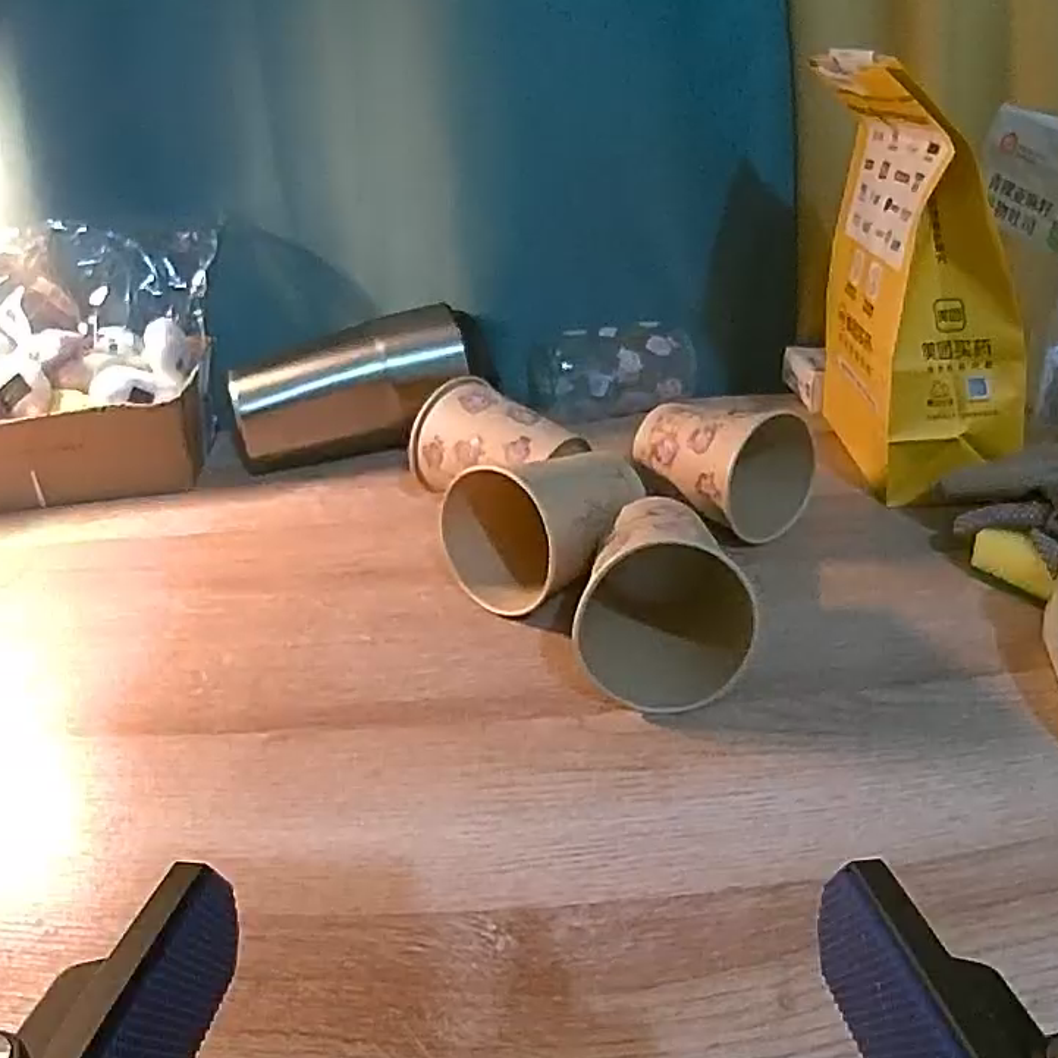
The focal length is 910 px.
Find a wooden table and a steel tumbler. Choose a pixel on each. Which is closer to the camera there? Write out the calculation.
Wooden table: at (322, 782), depth ≈ 33.7 cm
Steel tumbler: at (351, 386), depth ≈ 54.9 cm
Comparison: 33.7 < 54.9
Answer: wooden table
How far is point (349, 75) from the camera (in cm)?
52.1
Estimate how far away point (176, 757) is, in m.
0.347
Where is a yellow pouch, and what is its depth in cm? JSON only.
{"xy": [916, 327], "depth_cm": 45.2}
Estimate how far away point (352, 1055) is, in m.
0.240
